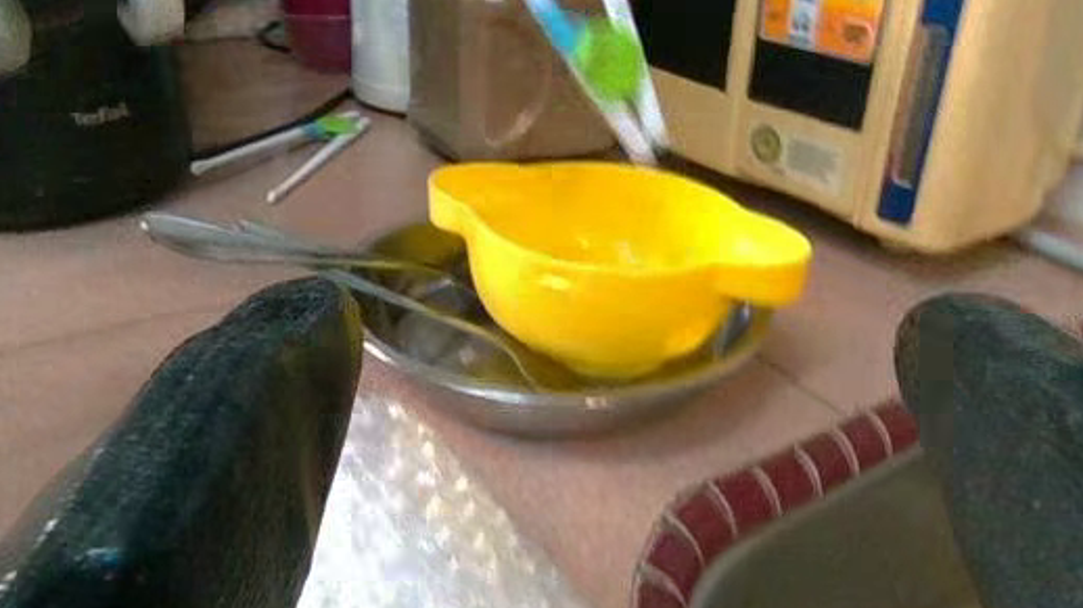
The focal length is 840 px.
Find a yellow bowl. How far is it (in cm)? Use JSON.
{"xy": [596, 301], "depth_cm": 27.1}
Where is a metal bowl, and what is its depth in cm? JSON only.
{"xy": [475, 400], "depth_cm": 26.2}
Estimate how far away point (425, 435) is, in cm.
20.2
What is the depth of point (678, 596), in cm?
22.7
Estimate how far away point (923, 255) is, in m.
0.419
